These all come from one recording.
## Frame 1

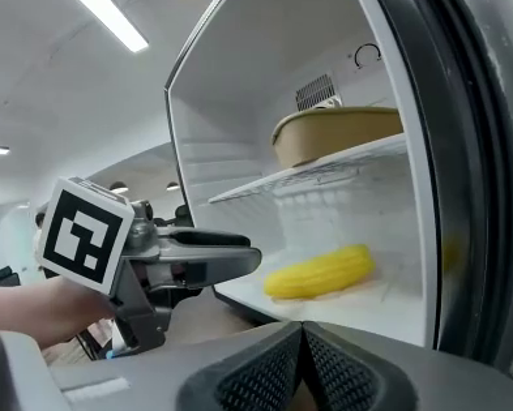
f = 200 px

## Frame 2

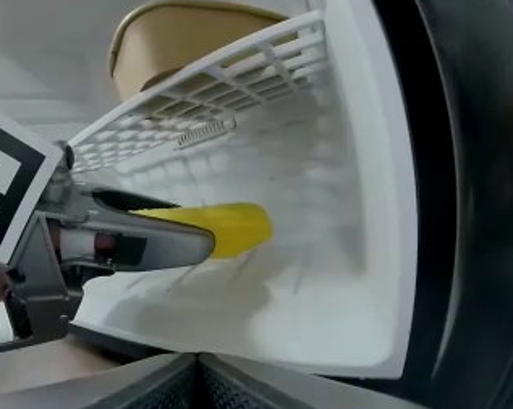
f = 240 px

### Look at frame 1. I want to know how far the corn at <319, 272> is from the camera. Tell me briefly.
About 23.6 centimeters from the camera.

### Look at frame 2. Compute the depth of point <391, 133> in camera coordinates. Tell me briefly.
Close to 8.7 centimeters.

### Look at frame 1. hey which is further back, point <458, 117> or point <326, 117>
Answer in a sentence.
Point <326, 117> is more distant.

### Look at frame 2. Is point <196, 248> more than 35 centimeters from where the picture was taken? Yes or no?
No

